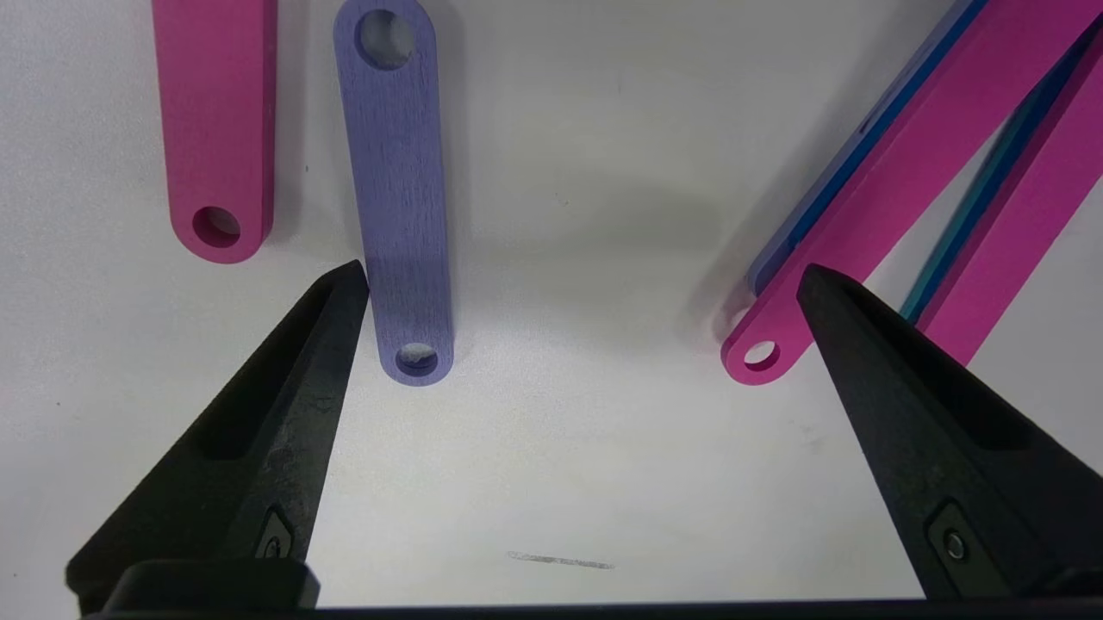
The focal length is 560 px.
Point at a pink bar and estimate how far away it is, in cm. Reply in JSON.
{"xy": [215, 128], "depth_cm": 10.3}
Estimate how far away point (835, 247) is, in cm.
12.8
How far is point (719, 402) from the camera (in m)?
0.163
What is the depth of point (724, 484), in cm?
18.2
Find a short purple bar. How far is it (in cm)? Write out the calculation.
Location: (397, 190)
Edge pixels: (356, 195), (445, 189)
Apparent size = √((445 - 356)² + (195 - 189)²) = 89 px
Actual size ≈ 1.8 cm
Depth = focal length × actual size / apparent size = 560 × 1.8 / 89 = 11.3 cm
